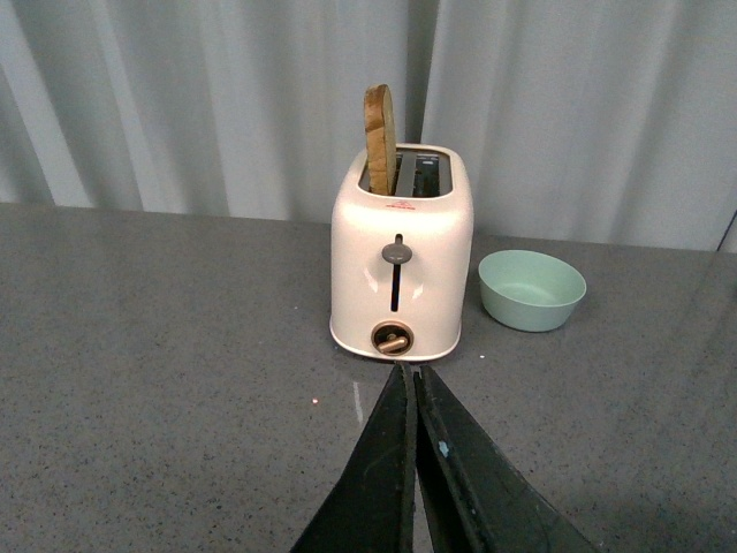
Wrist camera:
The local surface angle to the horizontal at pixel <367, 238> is 79°.
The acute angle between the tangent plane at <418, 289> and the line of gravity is 0°.
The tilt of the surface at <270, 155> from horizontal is 83°.
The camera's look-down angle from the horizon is 30°.
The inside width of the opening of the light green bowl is 12 centimeters.
